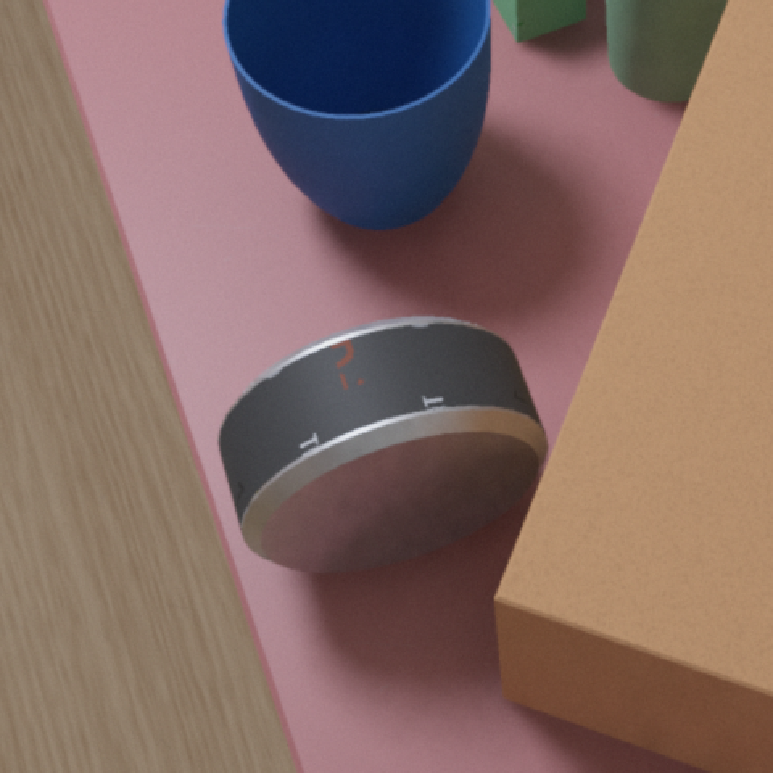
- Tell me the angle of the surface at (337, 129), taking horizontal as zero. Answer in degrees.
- 90°
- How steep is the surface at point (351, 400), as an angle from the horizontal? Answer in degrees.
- 6°
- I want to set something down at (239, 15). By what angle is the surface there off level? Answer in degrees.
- 89°
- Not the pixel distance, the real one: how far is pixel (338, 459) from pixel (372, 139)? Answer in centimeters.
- 10.5 cm
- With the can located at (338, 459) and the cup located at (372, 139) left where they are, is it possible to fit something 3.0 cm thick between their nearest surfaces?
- yes
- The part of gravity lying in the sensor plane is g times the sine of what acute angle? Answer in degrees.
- 28°
